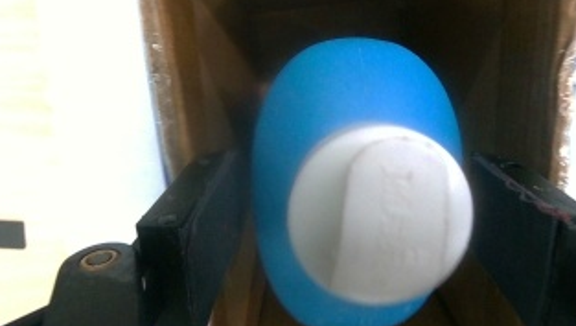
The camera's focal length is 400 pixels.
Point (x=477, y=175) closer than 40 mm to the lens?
no
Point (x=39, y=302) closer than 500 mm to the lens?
yes
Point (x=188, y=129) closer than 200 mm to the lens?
yes
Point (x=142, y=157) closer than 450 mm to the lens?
yes
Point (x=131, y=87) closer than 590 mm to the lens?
yes
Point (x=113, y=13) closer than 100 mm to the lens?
no
